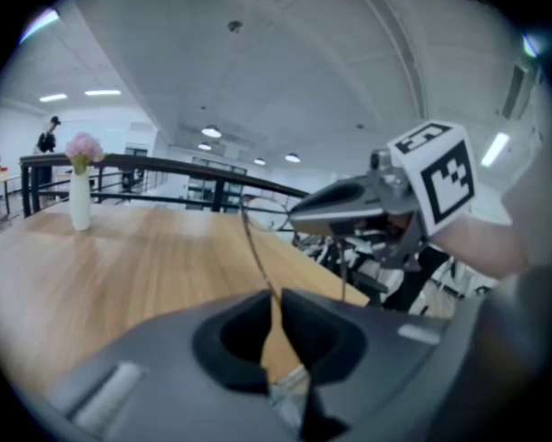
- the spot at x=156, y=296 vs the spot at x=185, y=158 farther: The spot at x=185, y=158
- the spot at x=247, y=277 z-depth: 31 cm
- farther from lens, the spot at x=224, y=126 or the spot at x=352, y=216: The spot at x=224, y=126
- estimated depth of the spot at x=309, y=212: 15 cm
